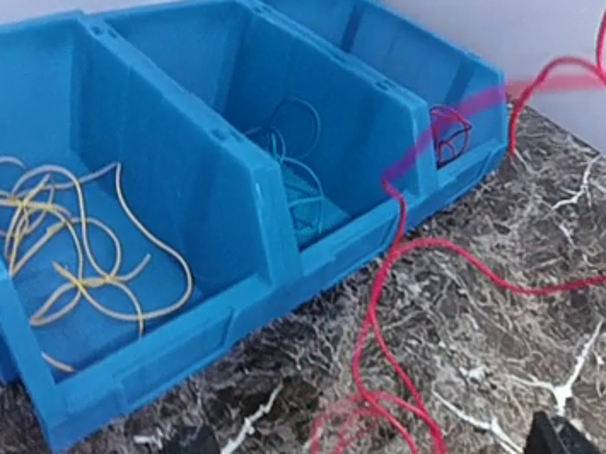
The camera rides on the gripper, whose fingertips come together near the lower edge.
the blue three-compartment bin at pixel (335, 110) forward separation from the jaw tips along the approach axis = 35.5 centimetres
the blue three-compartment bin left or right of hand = left
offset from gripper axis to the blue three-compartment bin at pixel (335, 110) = left by 2.4 centimetres and down by 7.1 centimetres
